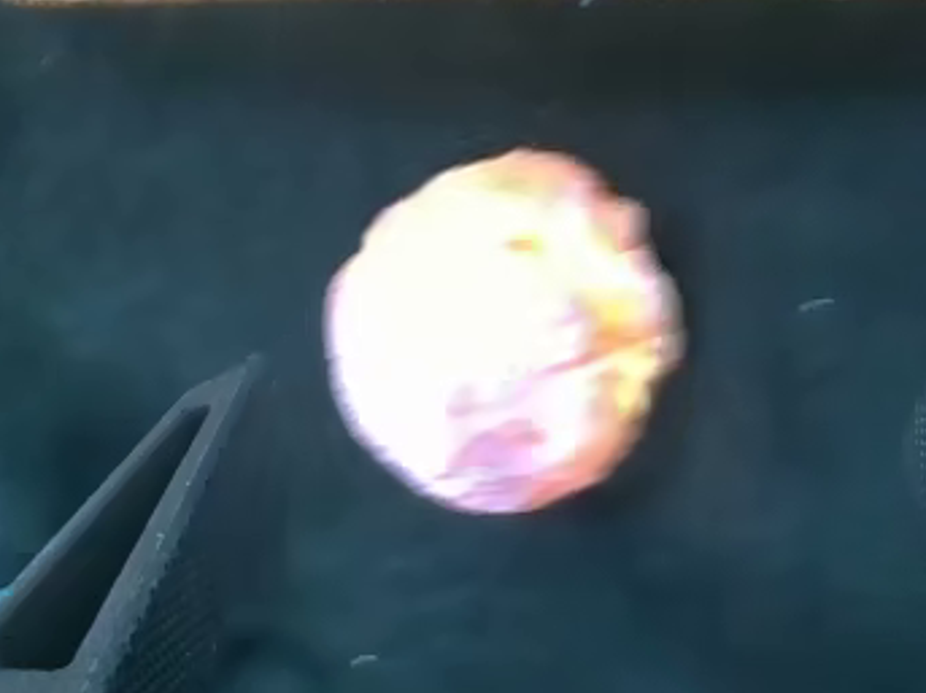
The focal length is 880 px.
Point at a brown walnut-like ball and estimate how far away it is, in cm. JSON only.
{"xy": [506, 327], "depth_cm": 16.8}
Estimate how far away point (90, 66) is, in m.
0.214
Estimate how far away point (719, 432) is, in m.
0.224
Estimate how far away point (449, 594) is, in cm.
24.5
